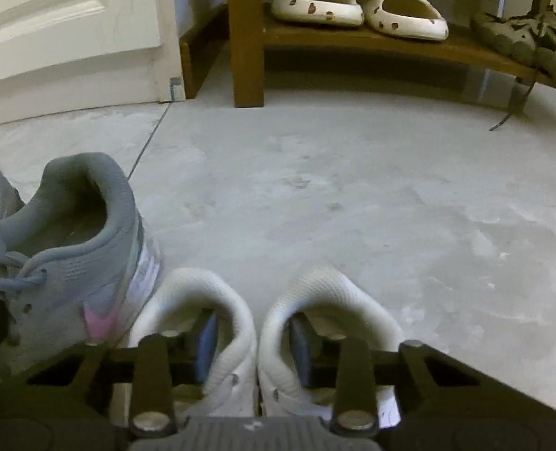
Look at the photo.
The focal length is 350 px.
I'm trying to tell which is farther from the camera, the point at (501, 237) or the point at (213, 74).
the point at (213, 74)
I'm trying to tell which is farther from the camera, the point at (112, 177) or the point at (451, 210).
the point at (451, 210)
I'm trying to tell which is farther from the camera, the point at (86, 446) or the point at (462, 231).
the point at (462, 231)
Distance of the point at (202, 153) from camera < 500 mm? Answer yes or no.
yes
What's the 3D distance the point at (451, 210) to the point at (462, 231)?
26 mm
